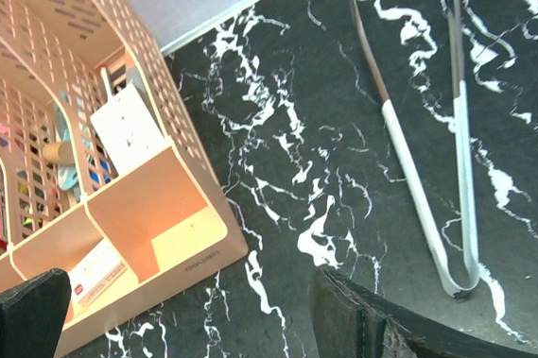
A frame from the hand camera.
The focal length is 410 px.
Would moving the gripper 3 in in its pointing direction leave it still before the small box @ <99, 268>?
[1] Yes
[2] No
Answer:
[1]
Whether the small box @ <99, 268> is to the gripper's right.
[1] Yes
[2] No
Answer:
[2]
